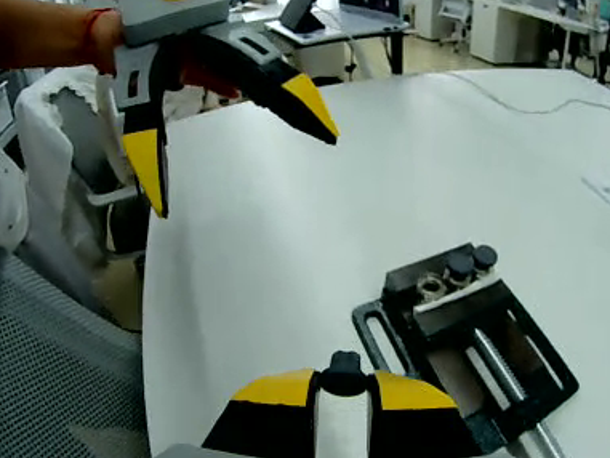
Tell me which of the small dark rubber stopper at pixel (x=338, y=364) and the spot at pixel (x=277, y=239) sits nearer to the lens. the small dark rubber stopper at pixel (x=338, y=364)
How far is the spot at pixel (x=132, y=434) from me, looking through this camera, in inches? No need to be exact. about 9 in
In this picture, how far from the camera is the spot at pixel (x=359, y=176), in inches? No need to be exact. about 16 in
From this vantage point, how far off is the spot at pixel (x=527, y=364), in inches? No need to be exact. about 7 in
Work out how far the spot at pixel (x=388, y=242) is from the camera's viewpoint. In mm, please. about 327 mm
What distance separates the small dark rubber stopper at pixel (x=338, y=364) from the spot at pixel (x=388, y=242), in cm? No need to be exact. about 22 cm
